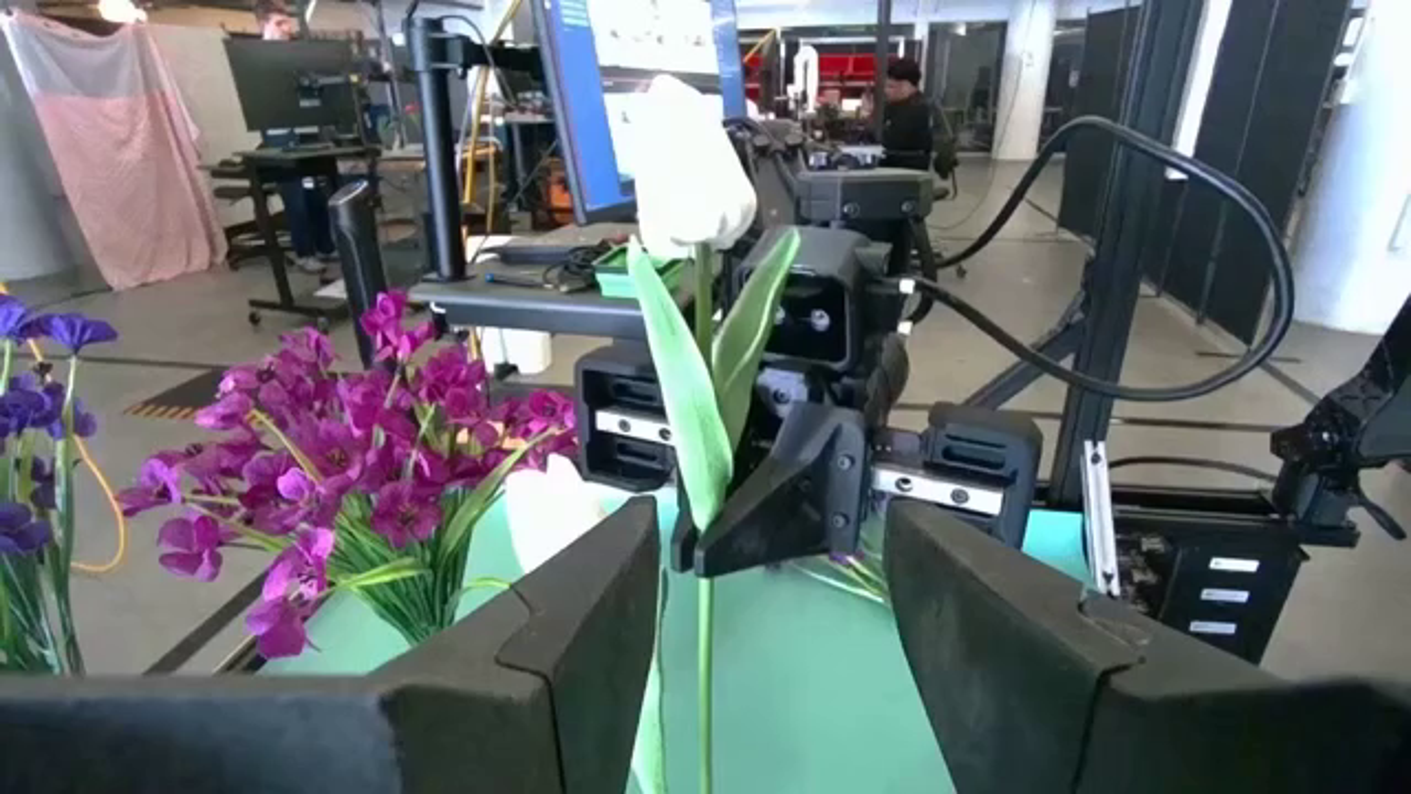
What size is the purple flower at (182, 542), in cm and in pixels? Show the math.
Actual span ≈ 2.7 cm
Opposite edges: (160, 537), (220, 552)
Apparent span = √((220 − 160)² + (552 − 537)²) = 62 px
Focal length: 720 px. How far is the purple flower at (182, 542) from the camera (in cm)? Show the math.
Distance = focal length × actual span / apparent span = 720 × 2.7 / 62 = 31.4 cm
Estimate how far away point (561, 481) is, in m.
0.240
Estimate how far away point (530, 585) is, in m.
0.076
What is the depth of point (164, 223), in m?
4.855
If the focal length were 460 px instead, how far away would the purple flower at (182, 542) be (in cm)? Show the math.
Distance = focal length × actual span / apparent span = 460 × 2.7 / 62 = 20.0 cm
